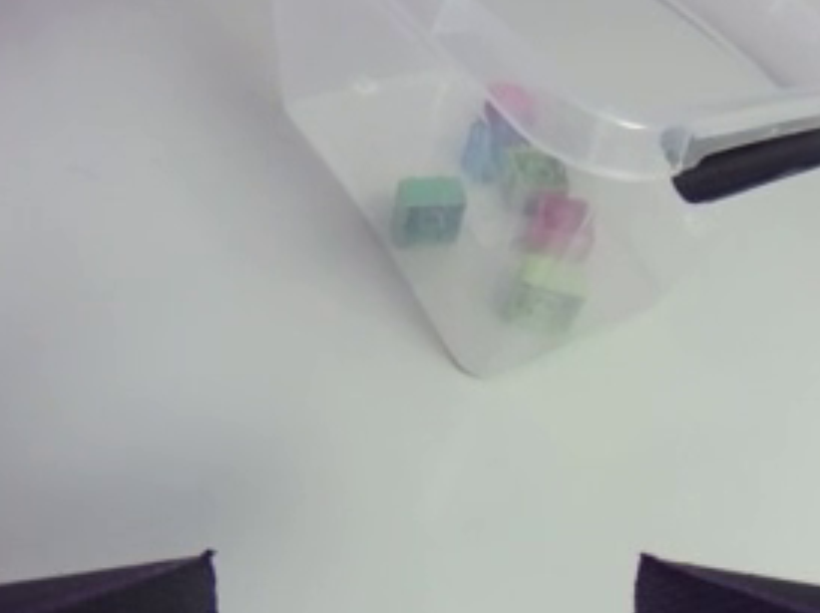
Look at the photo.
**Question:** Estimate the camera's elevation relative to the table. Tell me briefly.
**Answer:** The camera is 27.1cm above the table.

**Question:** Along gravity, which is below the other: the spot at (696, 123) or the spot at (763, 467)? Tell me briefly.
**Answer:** Of the spot at (696, 123) and the spot at (763, 467), the spot at (763, 467) is lower.

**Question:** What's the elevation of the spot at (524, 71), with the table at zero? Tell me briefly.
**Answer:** Relative to the table, the height of the spot at (524, 71) is 17.6cm.

